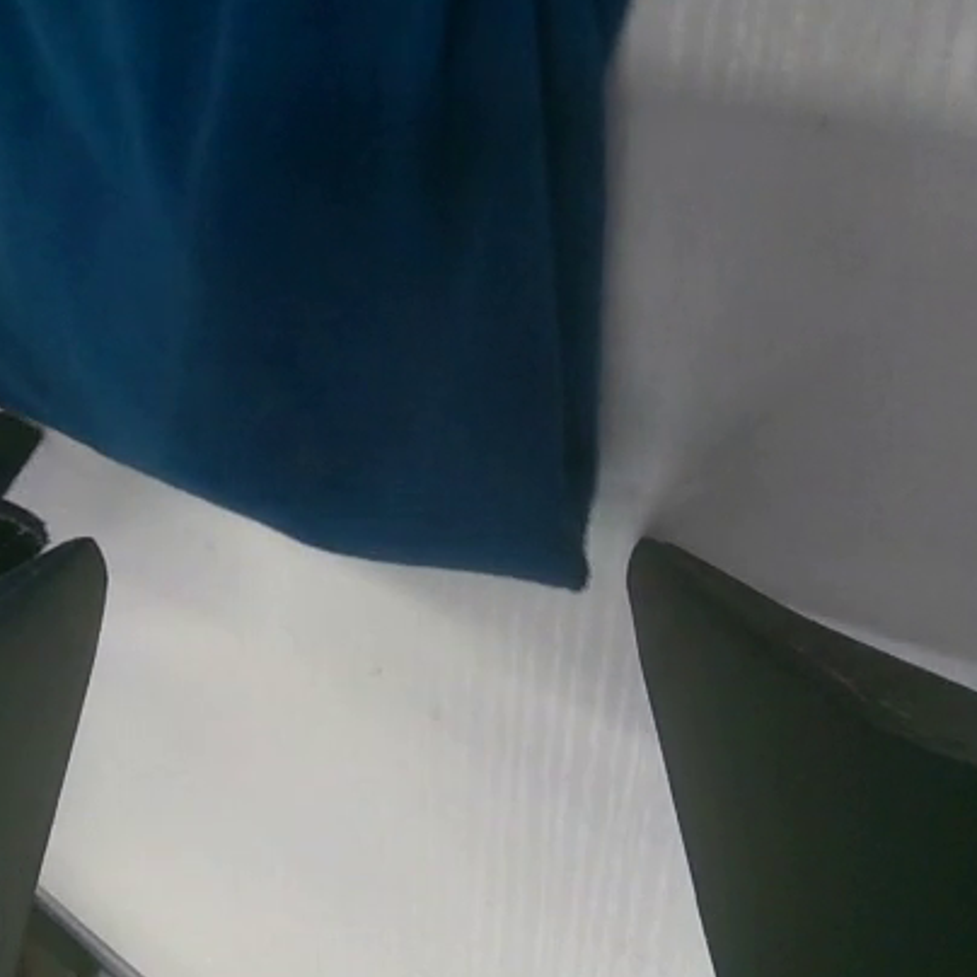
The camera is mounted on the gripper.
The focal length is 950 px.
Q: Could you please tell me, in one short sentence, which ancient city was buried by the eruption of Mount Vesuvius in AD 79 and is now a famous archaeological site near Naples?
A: The city was Pompeii.
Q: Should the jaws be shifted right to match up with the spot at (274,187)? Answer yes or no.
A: No
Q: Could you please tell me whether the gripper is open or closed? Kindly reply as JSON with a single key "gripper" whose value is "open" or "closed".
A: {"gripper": "open"}
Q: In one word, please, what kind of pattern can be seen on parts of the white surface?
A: Lines
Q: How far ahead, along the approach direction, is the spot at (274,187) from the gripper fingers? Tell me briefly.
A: 0.04 m.
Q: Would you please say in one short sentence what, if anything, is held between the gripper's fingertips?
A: Nothing is held between the gripper's fingertips.
